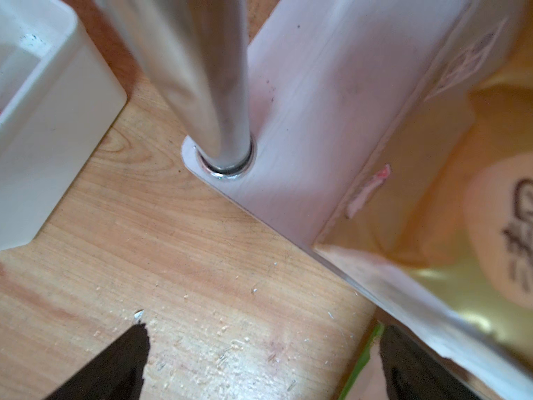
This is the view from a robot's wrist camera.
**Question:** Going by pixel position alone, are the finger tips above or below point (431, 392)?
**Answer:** Above

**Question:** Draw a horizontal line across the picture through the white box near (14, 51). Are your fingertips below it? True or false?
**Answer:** True

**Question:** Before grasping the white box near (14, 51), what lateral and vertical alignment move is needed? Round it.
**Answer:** Left by 7 inches, then up by 4 inches

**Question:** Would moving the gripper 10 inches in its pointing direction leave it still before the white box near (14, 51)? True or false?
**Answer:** False

